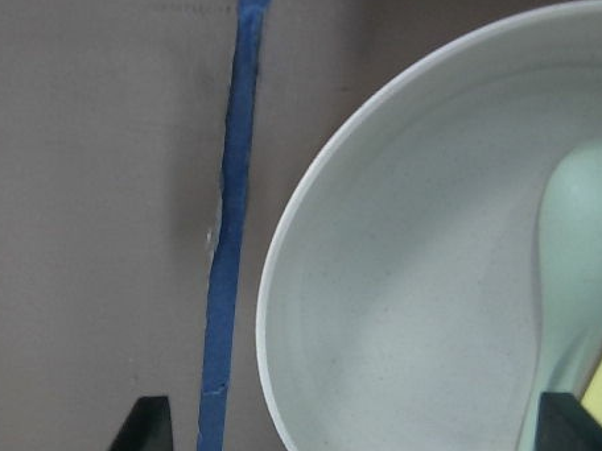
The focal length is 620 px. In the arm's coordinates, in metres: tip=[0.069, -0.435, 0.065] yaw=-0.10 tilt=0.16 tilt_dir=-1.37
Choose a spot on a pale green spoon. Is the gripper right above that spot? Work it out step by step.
Pale green spoon: pixel (596, 209)
Where the gripper would land: (336, 303)
Error right in the picture ≈ 0.082 m
Error up in the picture ≈ 0.036 m
Picture right, in the arm's axes = (cos(yaw), sin(yaw)) = (cos(-0.10), sin(-0.10)) = (0.995, -0.100)
Picture up, in the arm's axes = (-sin(yaw), cos(yaw)) = (0.100, 0.995)
Move = error right * picture right + error up * picture up = 0.082 * (0.995, -0.100) + 0.036 * (0.100, 0.995) = (0.085, 0.028) m
New position = tip + move = (0.069, -0.435) + (0.085, 0.028) = (0.154, -0.407) m
Length of the move = sqrt(0.085^2 + 0.028^2) = 0.089 m
Lined up (within 0.02 m)? 0.089 >= 0.02, so no
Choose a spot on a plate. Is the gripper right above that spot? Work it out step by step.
Plate: pixel (399, 301)
Where the gripper would land: (336, 303)
Error right in the picture ≈ 0.023 m
Error up in the picture ≈ -0.001 m
Picture right, in the arm's axes = (cos(yaw), sin(yaw)) = (cos(-0.10), sin(-0.10)) = (0.995, -0.100)
Picture up, in the arm's axes = (-sin(yaw), cos(yaw)) = (0.100, 0.995)
Move = error right * picture right + error up * picture up = 0.023 * (0.995, -0.100) + (-0.001) * (0.100, 0.995) = (0.023, -0.003) m
New position = tip + move = (0.069, -0.435) + (0.023, -0.003) = (0.092, -0.438) m
Length of the move = sqrt(0.023^2 + (-0.003)^2) = 0.023 m
Lined up (within 0.02 m)? 0.023 >= 0.02, so no
